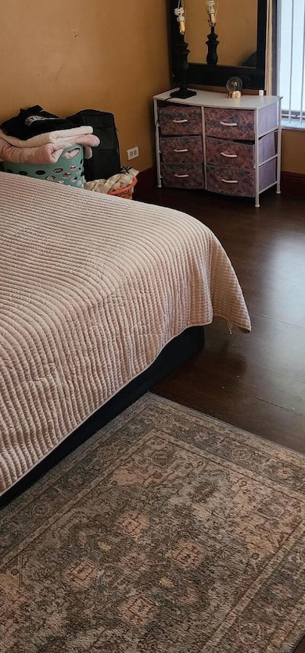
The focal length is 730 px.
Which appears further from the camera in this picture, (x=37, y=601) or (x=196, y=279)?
(x=196, y=279)

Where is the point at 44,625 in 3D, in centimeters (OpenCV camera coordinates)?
(-27, 76, 187)

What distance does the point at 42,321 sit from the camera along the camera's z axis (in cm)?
213

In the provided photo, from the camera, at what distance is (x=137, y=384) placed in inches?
104

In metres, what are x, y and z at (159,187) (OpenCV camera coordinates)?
(0.05, -0.91, 4.69)

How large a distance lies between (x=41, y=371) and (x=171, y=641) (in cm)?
80

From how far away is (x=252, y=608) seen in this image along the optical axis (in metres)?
1.88

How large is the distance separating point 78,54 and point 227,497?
9.18 ft

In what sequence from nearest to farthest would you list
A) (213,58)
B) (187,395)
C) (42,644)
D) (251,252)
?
(42,644) → (187,395) → (251,252) → (213,58)

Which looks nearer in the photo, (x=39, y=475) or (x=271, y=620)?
(x=271, y=620)

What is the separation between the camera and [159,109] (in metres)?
4.44

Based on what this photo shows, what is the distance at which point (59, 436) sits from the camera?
2240mm

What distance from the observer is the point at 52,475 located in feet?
7.77

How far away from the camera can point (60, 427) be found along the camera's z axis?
2230 millimetres

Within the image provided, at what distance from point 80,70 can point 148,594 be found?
3.06 metres

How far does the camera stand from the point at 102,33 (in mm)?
4130

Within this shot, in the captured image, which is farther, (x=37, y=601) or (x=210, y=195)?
(x=210, y=195)

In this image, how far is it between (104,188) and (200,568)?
7.56 feet

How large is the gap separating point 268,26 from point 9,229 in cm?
232

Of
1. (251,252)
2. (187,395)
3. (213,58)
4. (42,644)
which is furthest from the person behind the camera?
(213,58)

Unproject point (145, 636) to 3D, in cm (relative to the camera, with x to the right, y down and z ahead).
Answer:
(-2, 76, 182)

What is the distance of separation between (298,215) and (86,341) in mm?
2279

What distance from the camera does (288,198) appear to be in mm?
4435
